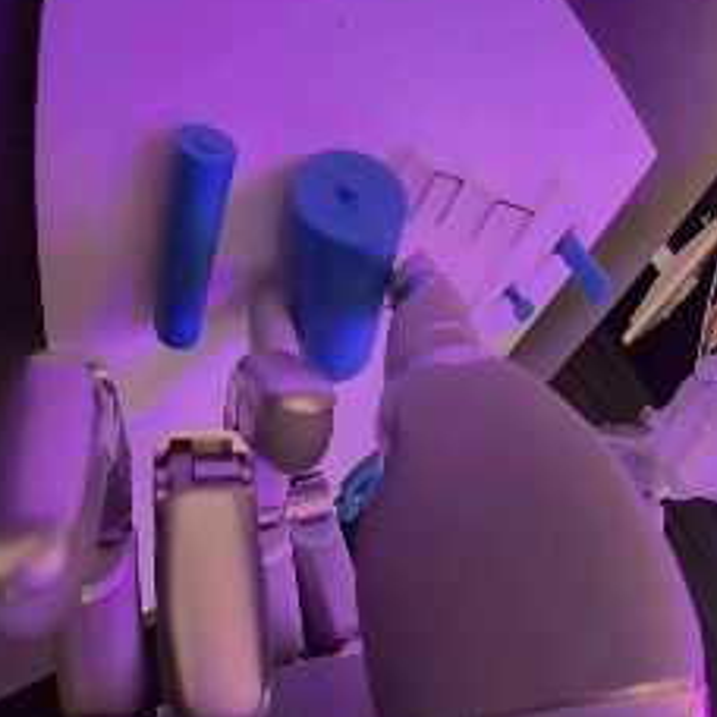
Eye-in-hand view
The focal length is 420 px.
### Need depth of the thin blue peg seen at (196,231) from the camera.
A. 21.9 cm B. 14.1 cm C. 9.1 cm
C. 9.1 cm

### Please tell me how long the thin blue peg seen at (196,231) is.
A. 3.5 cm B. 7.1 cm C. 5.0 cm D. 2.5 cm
C. 5.0 cm

